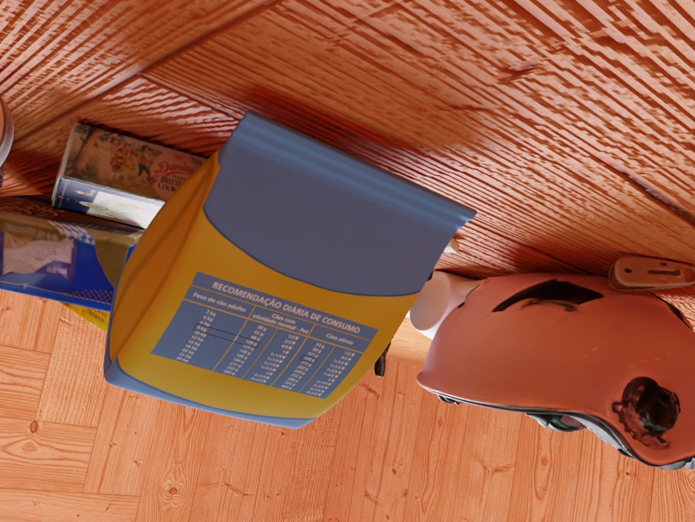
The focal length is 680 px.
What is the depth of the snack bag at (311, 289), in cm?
43.0
